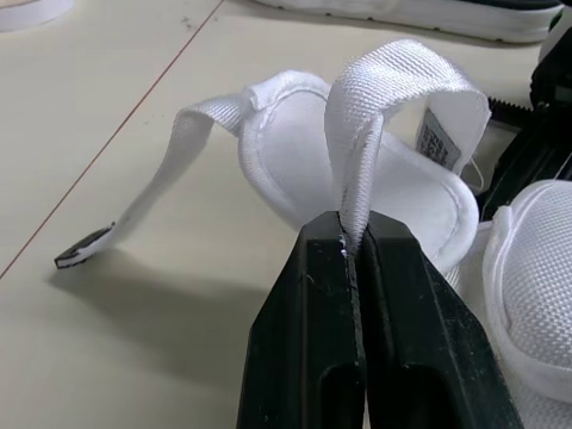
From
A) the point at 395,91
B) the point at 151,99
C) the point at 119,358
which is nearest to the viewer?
the point at 395,91

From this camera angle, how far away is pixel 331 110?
10.1cm

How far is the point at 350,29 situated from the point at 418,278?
31.9 cm

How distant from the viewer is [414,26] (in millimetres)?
345

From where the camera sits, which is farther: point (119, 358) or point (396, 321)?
point (119, 358)

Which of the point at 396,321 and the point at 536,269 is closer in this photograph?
the point at 396,321

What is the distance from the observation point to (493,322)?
11.0 centimetres

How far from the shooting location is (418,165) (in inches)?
5.28

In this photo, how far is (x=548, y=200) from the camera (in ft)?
0.452

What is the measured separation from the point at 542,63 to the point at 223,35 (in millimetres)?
236

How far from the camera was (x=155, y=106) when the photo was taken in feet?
0.966

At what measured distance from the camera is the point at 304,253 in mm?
73

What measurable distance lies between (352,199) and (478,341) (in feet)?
0.102

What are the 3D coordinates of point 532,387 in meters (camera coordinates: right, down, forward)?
(0.054, 0.038, 0.102)

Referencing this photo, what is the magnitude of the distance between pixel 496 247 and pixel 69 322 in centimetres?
16.9

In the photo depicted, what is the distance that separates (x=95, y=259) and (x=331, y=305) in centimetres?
18.1

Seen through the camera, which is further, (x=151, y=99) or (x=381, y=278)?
(x=151, y=99)

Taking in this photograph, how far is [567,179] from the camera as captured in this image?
17.7 cm

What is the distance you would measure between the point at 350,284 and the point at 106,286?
168 millimetres

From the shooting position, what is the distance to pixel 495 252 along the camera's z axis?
0.119 meters

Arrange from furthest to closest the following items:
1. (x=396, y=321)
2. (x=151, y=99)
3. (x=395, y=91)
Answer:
(x=151, y=99) → (x=395, y=91) → (x=396, y=321)

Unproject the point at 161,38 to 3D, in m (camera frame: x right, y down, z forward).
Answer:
(-0.095, -0.134, 0.353)

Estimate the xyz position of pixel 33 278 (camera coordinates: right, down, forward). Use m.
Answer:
(-0.113, 0.029, 0.216)
